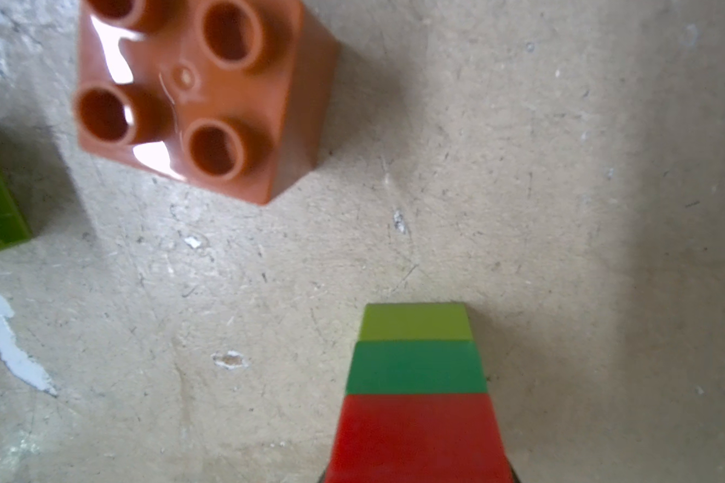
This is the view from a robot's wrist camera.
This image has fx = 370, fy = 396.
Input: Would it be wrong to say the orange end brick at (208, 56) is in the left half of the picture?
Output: no
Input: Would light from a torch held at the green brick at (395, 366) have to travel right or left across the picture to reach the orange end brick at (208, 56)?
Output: left
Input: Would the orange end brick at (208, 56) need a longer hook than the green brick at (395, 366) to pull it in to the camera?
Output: no
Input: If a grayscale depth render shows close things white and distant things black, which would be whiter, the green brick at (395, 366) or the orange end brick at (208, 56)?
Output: the orange end brick
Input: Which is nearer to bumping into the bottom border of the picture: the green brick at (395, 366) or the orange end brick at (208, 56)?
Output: the green brick
